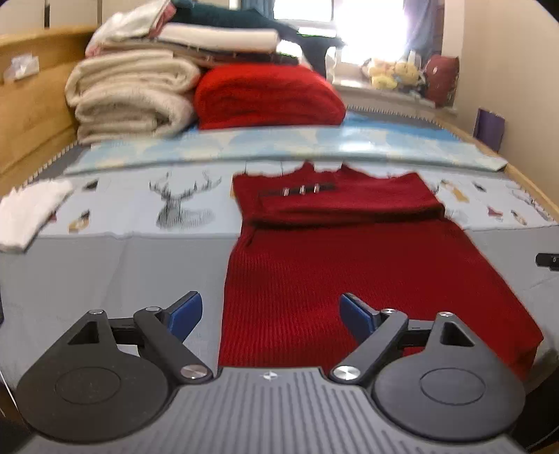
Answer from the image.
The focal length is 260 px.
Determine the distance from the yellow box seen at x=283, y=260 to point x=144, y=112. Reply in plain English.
No yellow box in view, so I can't say.
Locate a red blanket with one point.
x=266, y=98
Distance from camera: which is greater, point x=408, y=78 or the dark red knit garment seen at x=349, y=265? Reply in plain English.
Point x=408, y=78 is further.
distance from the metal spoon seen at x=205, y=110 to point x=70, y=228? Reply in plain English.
The camera can't see the metal spoon from here.
